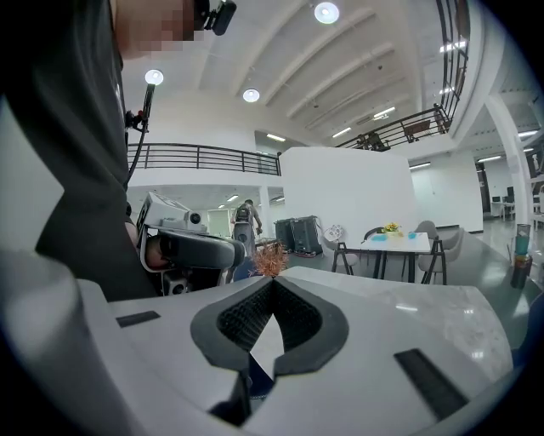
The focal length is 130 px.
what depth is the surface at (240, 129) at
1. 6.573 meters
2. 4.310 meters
2
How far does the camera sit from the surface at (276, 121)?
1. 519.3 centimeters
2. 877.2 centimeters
1
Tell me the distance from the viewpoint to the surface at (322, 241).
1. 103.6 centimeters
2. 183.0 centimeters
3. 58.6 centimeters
2
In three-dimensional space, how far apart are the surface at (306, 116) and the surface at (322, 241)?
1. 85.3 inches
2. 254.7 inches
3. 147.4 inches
2
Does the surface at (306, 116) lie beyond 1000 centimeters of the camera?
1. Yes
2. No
2
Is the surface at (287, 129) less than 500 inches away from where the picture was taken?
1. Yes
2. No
1
